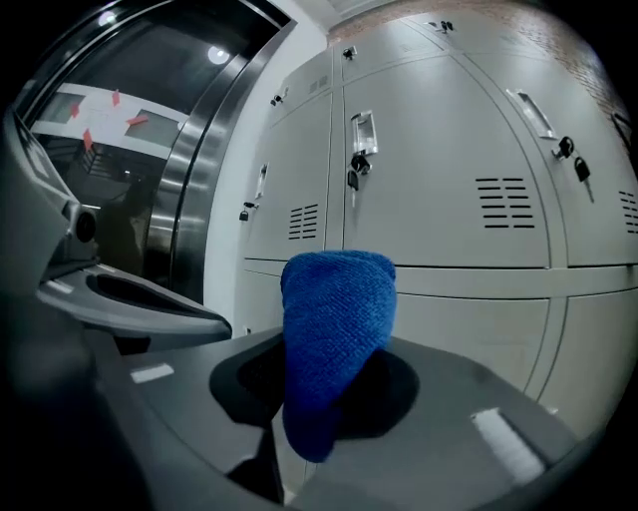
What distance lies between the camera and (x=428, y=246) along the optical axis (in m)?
0.147

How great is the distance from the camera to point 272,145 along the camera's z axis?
39.1 cm

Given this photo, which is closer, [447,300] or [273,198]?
[447,300]

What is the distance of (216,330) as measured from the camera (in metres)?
0.070

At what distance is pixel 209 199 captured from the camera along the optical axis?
350mm

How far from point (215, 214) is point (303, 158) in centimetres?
28.5

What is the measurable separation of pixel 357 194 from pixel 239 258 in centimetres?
37.0

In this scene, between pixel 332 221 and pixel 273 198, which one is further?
pixel 273 198

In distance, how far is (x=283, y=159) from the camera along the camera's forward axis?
34.0 cm

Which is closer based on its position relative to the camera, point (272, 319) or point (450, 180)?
point (450, 180)

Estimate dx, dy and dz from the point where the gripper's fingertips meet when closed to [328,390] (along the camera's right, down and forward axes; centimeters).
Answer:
(1.1, 0.7, -5.4)

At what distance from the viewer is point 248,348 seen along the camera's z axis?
0.205 ft

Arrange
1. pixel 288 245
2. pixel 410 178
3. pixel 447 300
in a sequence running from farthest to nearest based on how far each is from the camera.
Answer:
pixel 288 245
pixel 410 178
pixel 447 300

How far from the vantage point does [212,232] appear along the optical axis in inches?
14.34

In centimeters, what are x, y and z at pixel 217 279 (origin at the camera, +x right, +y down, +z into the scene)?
(-28.8, 7.6, 37.9)

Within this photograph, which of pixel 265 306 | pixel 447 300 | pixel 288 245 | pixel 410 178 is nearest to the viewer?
pixel 447 300

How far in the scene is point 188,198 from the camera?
302 mm

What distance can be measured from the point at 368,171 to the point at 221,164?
0.424 meters

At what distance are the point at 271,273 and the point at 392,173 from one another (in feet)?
0.931

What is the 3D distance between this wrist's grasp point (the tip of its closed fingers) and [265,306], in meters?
0.242

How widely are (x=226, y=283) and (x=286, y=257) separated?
0.257 metres

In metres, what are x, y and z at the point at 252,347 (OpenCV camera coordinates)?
(-0.033, 0.047, 0.065)

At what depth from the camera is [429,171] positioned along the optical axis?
0.150 meters

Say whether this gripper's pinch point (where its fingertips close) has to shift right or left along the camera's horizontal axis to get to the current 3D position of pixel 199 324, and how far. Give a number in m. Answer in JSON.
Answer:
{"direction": "left", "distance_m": 0.056}

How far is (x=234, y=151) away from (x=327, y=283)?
548 millimetres

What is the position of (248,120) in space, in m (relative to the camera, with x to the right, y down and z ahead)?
(-0.257, -0.487, 0.414)

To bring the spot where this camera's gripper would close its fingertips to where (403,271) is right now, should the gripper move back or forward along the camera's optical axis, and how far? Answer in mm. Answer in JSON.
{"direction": "forward", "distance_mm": 55}
